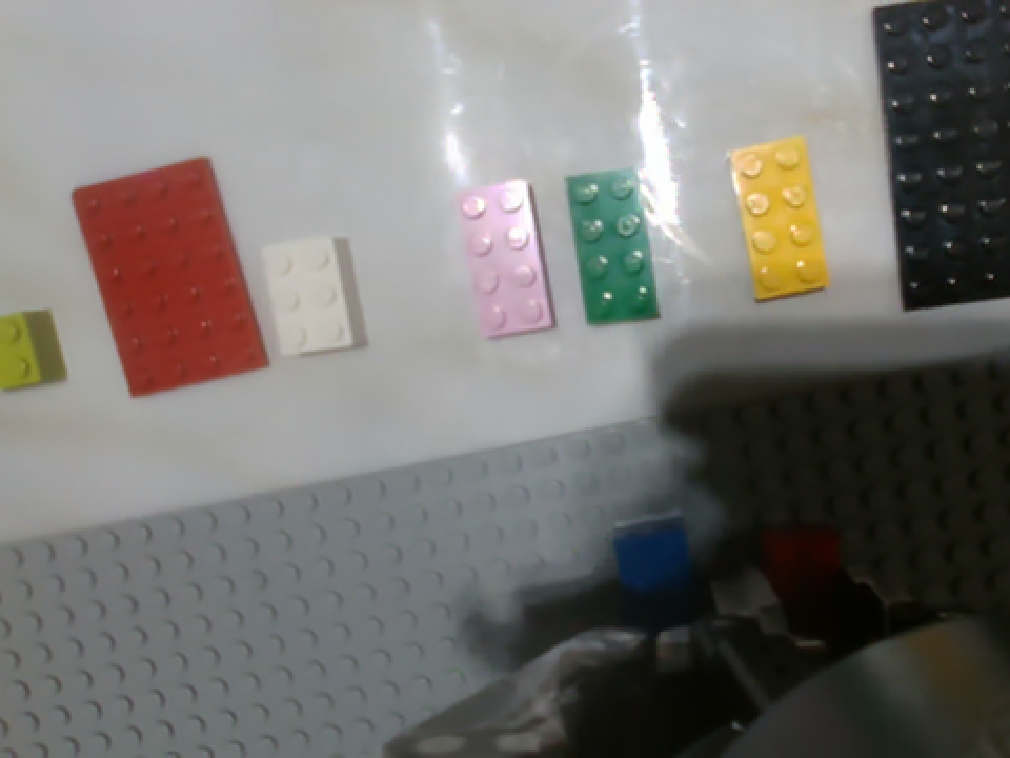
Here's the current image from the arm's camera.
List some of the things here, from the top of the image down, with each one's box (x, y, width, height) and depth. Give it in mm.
yellow lego brick: [730, 137, 99, 164], 202 mm
red lego plate: [74, 158, 193, 238], 212 mm
green lego brick: [566, 168, 93, 156], 204 mm
pink lego brick: [459, 179, 97, 158], 204 mm
white lego brick: [263, 238, 101, 118], 205 mm

